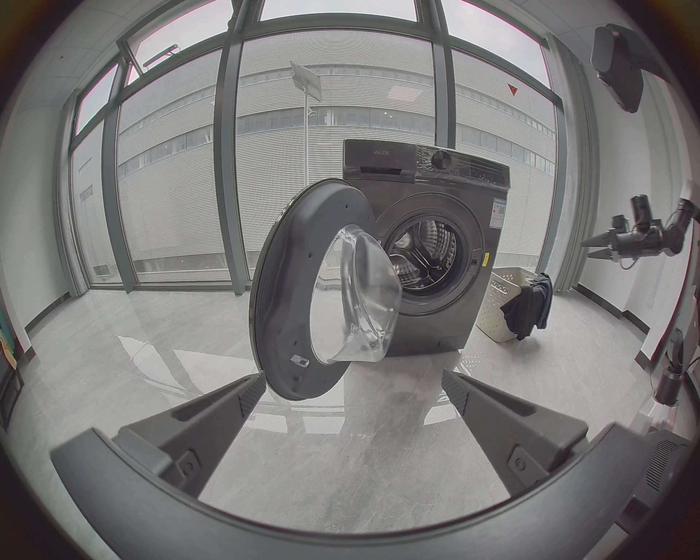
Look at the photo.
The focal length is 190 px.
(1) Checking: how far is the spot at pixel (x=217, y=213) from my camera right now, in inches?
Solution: 46.1 in
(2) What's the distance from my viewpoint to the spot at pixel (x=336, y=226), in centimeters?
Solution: 29.7 cm
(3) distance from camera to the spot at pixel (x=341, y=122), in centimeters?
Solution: 102.0 cm
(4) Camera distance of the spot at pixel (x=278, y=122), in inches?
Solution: 39.1 in
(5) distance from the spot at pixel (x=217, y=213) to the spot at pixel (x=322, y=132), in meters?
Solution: 0.931 m
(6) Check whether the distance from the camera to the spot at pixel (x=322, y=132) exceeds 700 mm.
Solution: yes
